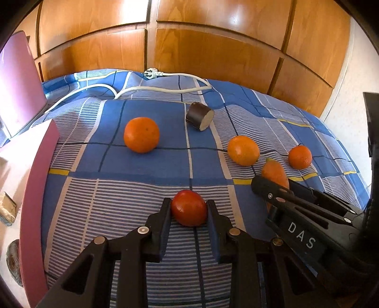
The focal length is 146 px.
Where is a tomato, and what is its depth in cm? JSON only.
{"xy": [189, 208], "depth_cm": 10.3}
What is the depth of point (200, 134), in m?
0.19
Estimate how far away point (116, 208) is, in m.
0.11
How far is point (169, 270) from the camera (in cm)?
8.4
